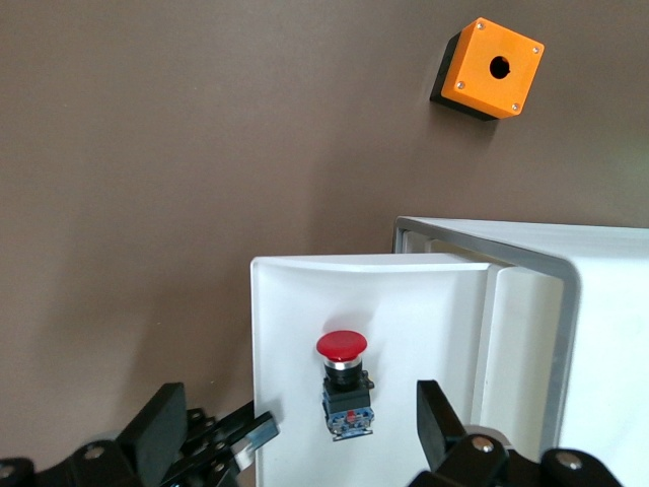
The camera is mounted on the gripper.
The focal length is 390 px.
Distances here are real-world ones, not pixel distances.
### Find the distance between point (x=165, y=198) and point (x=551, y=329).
37.1cm

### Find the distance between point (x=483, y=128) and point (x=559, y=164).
11.1cm

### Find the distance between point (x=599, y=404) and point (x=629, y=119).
42.8cm

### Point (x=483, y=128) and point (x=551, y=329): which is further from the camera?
point (x=483, y=128)

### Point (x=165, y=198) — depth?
41.7cm

